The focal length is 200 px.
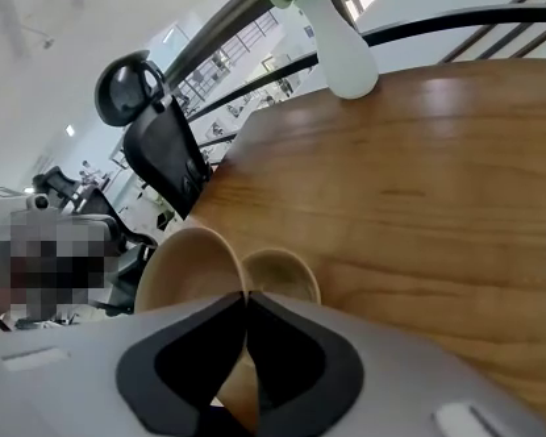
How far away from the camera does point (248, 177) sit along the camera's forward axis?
0.419m

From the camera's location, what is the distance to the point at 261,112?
0.552m

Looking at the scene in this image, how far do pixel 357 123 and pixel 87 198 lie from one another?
1326mm

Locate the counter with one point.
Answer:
(465,209)

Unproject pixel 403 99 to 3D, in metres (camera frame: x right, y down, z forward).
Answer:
(0.230, -0.195, 0.279)

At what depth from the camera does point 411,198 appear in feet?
0.709

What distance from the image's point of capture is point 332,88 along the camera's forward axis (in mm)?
338

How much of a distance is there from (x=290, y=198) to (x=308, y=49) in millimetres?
7723

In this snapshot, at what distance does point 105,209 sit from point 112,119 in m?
0.921

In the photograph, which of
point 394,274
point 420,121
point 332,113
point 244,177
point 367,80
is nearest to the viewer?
point 394,274

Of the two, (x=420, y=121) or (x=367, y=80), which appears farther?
(x=367, y=80)

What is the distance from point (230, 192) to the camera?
1.399ft

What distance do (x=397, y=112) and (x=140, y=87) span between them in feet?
2.194

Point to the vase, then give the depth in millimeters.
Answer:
[344, 49], 269 millimeters

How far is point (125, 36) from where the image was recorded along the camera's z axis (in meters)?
2.533

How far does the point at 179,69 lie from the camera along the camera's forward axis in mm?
573

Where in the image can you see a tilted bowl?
[183,269]

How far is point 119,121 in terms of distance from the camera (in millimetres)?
405

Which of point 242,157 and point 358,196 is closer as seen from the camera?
point 358,196

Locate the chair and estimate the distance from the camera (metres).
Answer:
[161, 150], 0.535 metres

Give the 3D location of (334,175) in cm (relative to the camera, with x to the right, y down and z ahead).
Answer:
(9.5, -6.3, 29.4)
